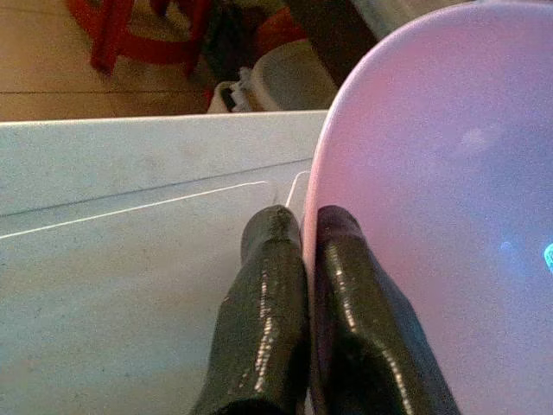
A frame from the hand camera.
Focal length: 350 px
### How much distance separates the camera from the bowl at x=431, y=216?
Roughly 5.0 inches from the viewpoint.

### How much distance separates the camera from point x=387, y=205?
Roughly 4.7 inches from the viewpoint.

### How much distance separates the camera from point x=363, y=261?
Roughly 2.6 inches from the viewpoint.

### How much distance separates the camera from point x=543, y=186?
Roughly 5.1 inches from the viewpoint.

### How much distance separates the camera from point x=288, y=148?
Roughly 5.3 inches from the viewpoint.

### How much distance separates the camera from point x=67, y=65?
Roughly 34.1 inches from the viewpoint.

